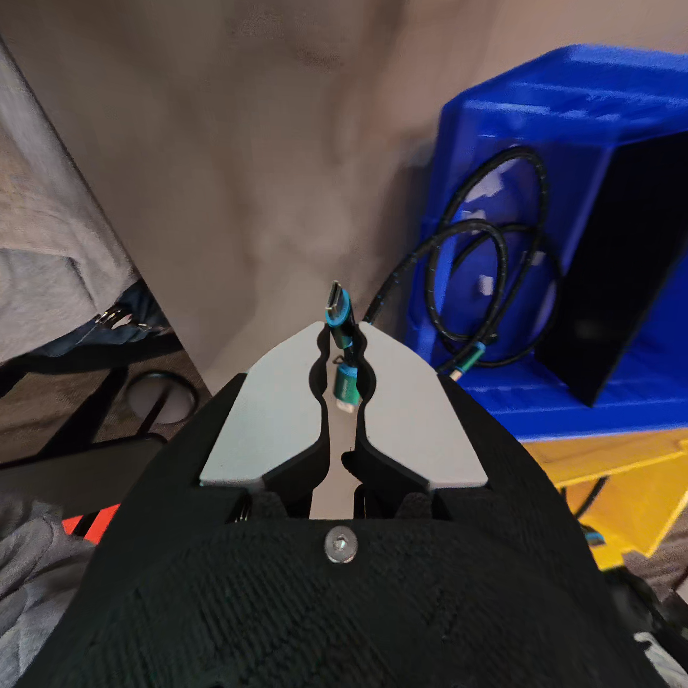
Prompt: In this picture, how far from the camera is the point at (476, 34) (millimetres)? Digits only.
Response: 182

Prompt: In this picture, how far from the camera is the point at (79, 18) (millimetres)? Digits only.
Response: 156

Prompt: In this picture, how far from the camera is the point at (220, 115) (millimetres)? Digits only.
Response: 183

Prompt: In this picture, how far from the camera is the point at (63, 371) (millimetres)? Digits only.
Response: 500

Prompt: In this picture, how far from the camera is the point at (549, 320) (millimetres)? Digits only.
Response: 270

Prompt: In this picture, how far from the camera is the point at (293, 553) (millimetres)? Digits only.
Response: 49

